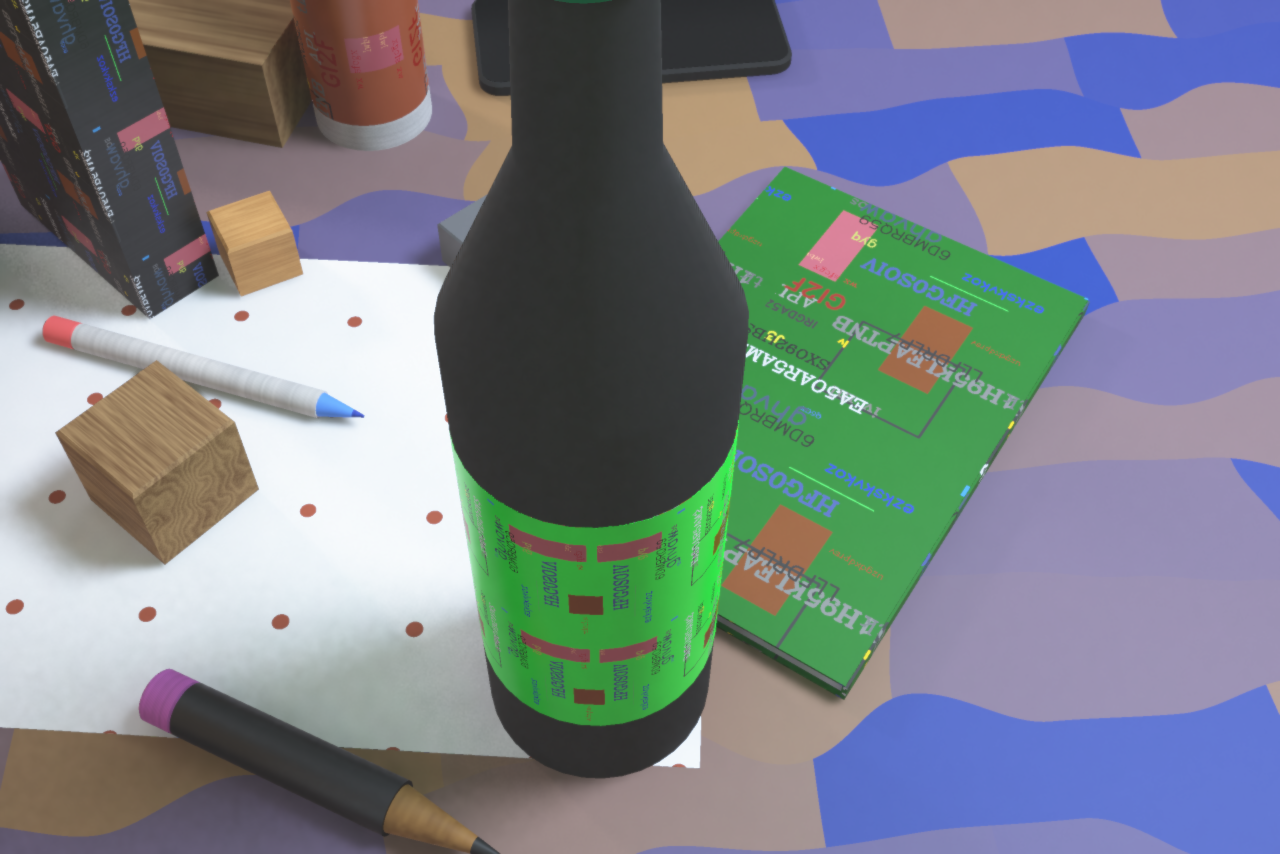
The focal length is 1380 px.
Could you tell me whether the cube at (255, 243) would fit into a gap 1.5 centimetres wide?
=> no
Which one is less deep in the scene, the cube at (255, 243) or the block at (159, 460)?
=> block
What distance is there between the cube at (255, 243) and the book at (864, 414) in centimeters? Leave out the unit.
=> 25.8
